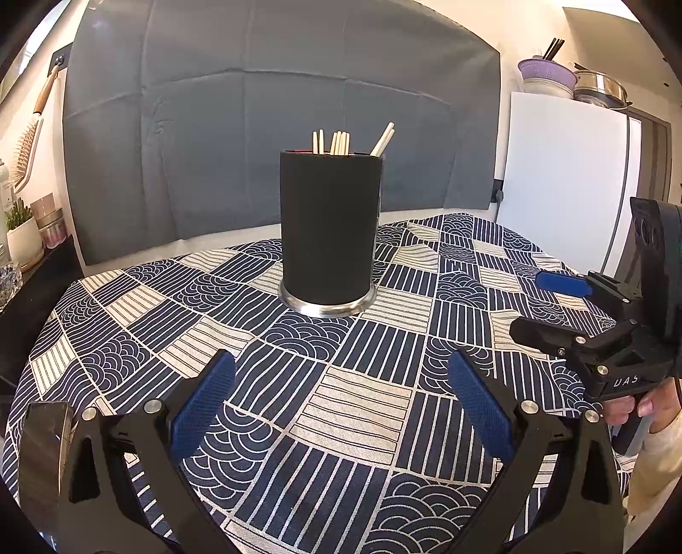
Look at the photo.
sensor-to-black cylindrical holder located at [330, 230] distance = 236 mm
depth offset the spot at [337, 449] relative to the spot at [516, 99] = -456 mm
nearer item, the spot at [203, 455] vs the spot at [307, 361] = The spot at [203, 455]
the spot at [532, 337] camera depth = 125 mm
